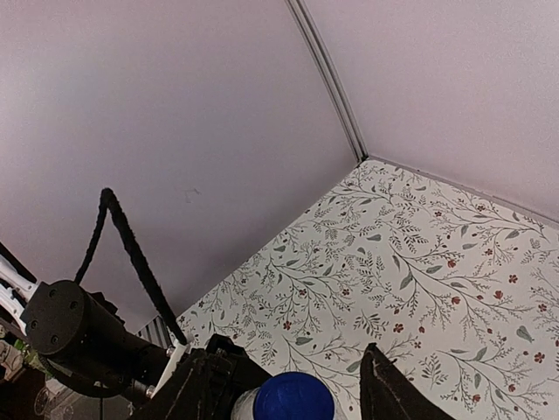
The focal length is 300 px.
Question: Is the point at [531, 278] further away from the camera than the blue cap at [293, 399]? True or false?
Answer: true

